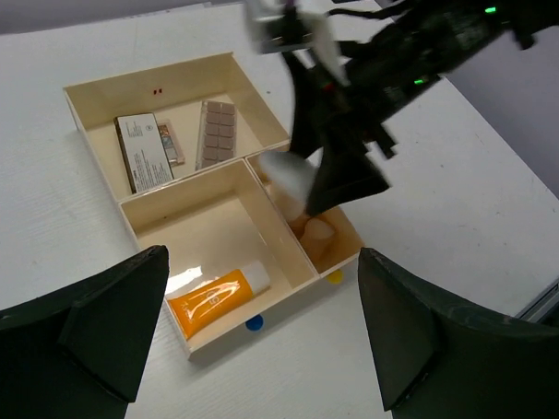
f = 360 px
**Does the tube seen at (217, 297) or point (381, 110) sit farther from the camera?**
The tube seen at (217, 297)

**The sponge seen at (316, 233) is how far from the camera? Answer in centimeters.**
44.2 centimeters

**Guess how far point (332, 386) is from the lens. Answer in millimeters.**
402 millimeters

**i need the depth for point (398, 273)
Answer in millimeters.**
109 millimeters

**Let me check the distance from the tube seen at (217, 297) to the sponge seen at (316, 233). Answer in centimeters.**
14.0 centimeters

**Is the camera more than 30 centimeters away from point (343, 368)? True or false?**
True

